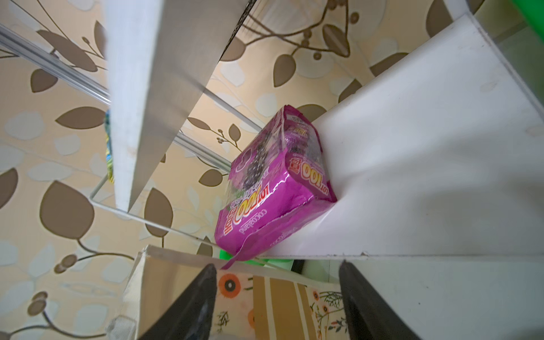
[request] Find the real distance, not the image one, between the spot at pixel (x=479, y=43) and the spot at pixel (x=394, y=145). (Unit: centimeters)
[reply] roughly 9.5 cm
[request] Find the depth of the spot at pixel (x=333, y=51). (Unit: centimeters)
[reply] roughly 39.4 cm
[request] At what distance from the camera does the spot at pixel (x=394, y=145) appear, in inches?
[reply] roughly 6.7 in
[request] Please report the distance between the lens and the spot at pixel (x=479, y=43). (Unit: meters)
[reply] roughly 0.151 m
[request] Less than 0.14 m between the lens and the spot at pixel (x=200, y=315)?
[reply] yes
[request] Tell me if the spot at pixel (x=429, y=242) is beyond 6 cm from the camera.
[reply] yes
